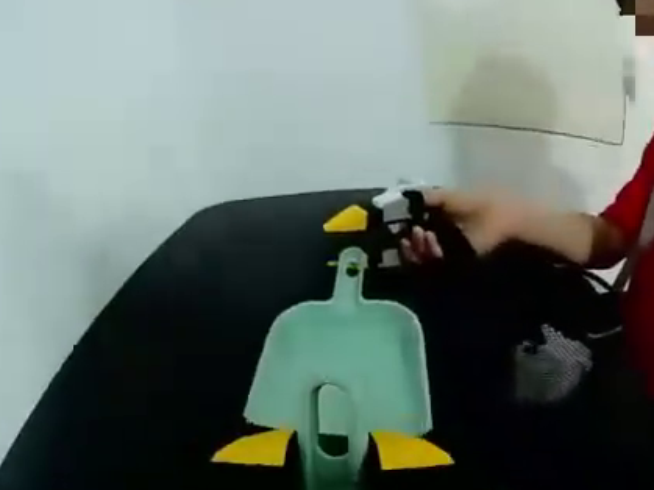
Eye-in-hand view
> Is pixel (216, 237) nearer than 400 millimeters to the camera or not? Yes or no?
No.
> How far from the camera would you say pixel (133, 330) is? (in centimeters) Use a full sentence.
In this image, the depth of pixel (133, 330) is roughly 35.9 centimeters.
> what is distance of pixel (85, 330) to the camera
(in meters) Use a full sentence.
In camera coordinates, pixel (85, 330) has a depth of 0.391 meters.
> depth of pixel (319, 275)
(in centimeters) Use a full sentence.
From where the picture was taken, pixel (319, 275) is about 42.7 centimeters away.
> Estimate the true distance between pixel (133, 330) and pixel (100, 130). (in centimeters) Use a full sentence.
The actual distance between pixel (133, 330) and pixel (100, 130) is close to 34.7 centimeters.
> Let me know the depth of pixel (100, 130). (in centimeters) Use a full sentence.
Pixel (100, 130) appears at a camera distance of 44.2 centimeters.
